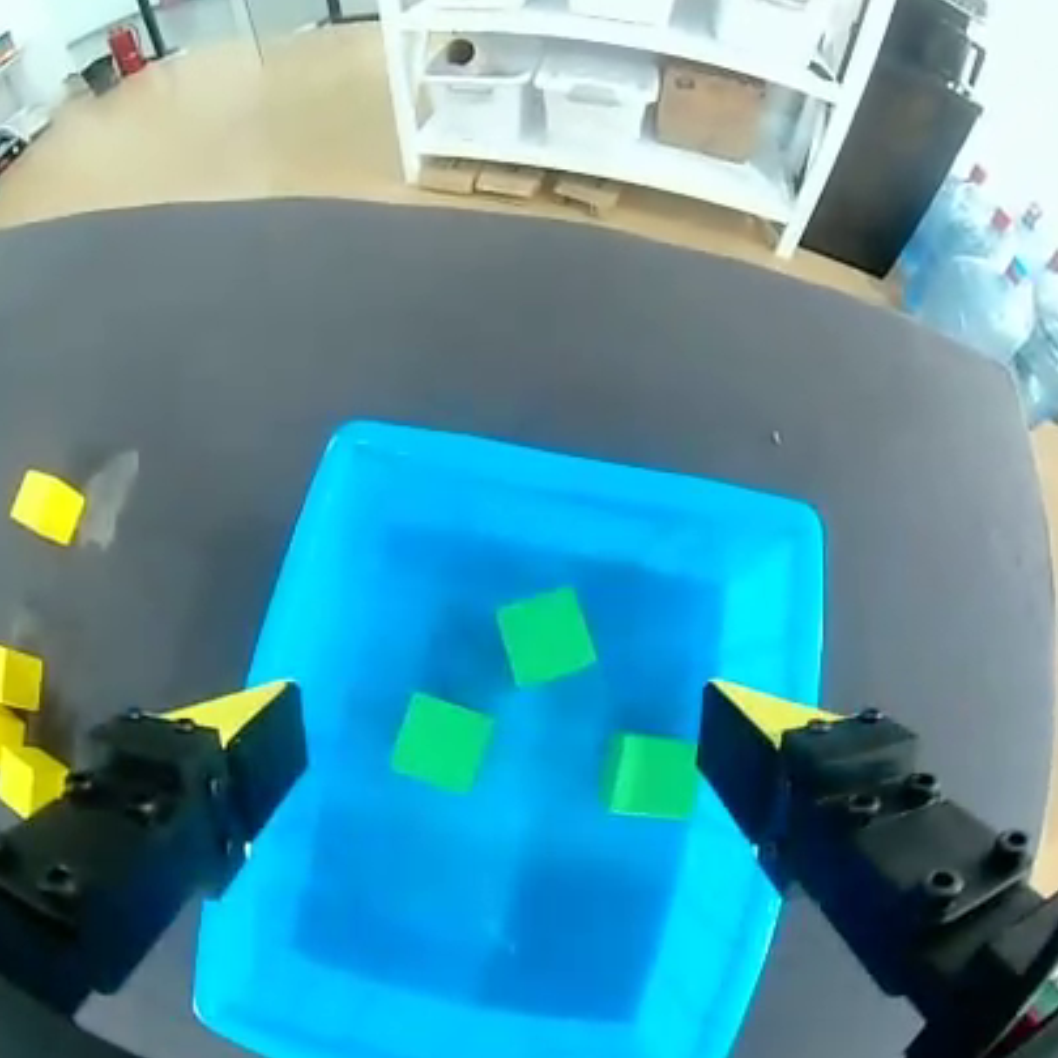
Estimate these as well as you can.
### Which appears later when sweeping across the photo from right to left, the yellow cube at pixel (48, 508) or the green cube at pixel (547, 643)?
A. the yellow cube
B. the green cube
A

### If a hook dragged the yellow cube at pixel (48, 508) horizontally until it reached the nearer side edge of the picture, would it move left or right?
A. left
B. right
A

